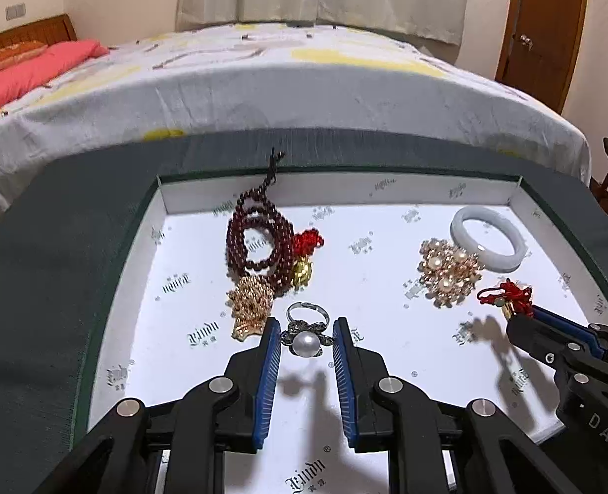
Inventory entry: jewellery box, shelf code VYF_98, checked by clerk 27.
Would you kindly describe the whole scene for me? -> Several pieces of jewellery are laid out in a shallow box on a dark surface, with a bed and a door behind it. A black gripper with blue-lined jaws is positioned around one of the pieces, and part of another gripper is visible at the right.
checking depth order, the bed at [281, 75] or the spot at [447, 270] nearer the camera? -> the spot at [447, 270]
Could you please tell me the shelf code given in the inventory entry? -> The shelf code is VYF_98.
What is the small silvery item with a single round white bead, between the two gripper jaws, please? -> It is a ring.
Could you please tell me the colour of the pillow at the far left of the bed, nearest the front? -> It is a pinkish red.
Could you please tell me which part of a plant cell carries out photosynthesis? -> Photosynthesis takes place in the chloroplasts.
